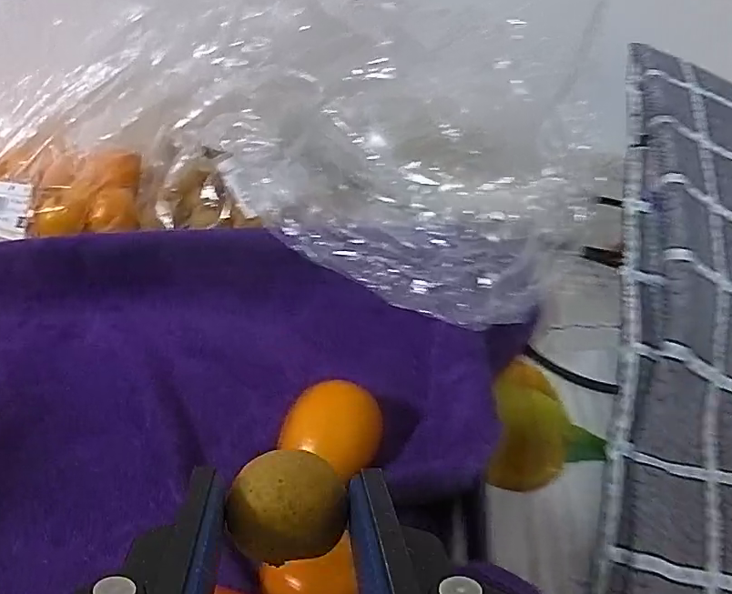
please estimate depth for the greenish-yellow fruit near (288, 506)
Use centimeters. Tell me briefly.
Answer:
From the viewpoint of this photo, the greenish-yellow fruit near (288, 506) is 10.8 centimeters away.
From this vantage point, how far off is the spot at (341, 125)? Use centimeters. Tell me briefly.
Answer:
The spot at (341, 125) lies at roughly 26.2 centimeters from the camera.
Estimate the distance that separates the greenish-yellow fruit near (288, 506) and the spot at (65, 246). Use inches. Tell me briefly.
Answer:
The 3D distance between the greenish-yellow fruit near (288, 506) and the spot at (65, 246) comes to 8.2 inches.
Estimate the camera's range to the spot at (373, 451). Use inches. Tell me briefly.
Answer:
The spot at (373, 451) lies at roughly 7.1 inches from the camera.
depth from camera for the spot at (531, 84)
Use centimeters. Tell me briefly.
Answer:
The camera is separated from the spot at (531, 84) by 20.7 centimeters.
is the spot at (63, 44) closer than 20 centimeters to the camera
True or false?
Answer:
False
